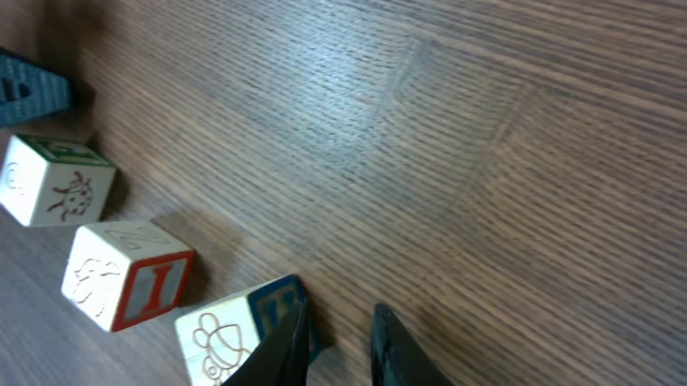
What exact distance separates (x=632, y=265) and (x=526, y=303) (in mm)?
28

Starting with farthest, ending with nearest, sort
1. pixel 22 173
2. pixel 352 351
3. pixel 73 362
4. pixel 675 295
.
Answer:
1. pixel 73 362
2. pixel 22 173
3. pixel 352 351
4. pixel 675 295

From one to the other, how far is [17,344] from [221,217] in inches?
6.40

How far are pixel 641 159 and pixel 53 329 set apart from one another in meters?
0.26

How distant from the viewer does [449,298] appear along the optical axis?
107mm

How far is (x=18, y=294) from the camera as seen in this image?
0.636 ft

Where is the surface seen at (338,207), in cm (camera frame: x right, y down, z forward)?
(-0.1, 0.5, 12.1)

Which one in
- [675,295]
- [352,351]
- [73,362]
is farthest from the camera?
[73,362]

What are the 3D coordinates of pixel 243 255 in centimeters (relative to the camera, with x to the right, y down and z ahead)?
(-3.8, 2.5, 13.6)

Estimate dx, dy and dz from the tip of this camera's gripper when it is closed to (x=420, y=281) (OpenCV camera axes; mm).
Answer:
(26, -6, 16)

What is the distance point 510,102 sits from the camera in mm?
100

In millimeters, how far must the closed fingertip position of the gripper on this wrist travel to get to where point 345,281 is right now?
26

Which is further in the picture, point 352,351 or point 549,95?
point 352,351

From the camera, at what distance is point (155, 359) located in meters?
0.15

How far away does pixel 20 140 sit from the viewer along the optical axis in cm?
14.2

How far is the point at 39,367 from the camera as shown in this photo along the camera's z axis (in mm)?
187

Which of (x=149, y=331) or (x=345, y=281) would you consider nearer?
(x=345, y=281)

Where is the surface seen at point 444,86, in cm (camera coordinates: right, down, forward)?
(3.2, -3.3, 10.7)

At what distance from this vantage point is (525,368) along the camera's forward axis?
99mm

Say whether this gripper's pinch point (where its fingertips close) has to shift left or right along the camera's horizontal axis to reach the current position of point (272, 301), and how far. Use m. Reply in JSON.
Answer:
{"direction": "left", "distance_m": 0.021}

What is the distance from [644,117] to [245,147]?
12.4cm

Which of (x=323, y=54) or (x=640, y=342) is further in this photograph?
(x=323, y=54)

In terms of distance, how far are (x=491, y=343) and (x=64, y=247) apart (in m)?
0.20

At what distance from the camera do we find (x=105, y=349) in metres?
0.17

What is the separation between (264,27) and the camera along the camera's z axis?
0.13m

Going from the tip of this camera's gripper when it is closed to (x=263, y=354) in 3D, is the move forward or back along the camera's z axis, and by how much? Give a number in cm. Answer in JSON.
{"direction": "back", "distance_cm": 3.0}

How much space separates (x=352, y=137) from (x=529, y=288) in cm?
7.1
